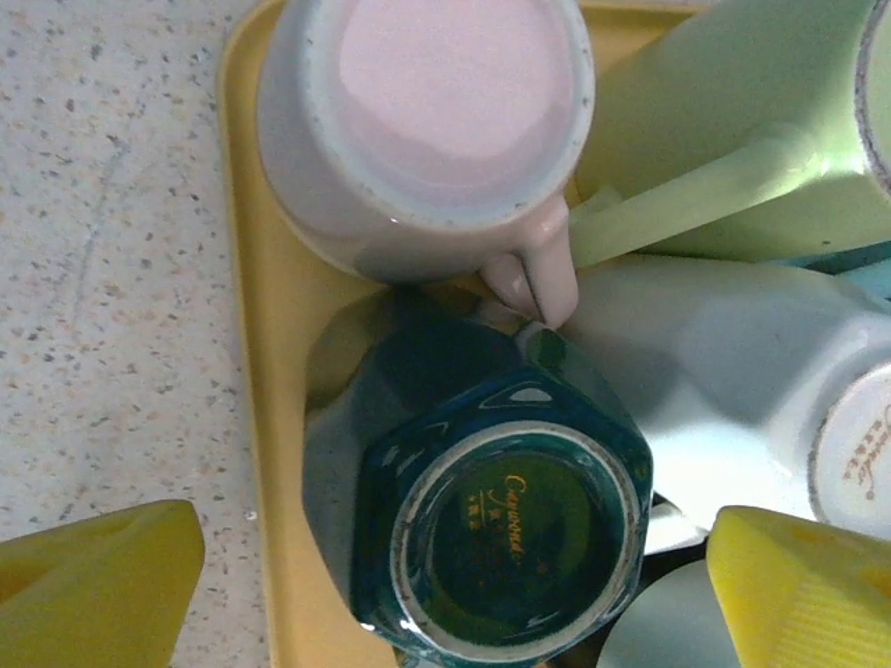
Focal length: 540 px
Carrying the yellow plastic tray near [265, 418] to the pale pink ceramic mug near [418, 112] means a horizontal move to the right in the frame.
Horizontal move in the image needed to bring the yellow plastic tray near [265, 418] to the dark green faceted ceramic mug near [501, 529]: right.
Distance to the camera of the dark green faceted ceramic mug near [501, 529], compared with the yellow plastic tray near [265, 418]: closer.
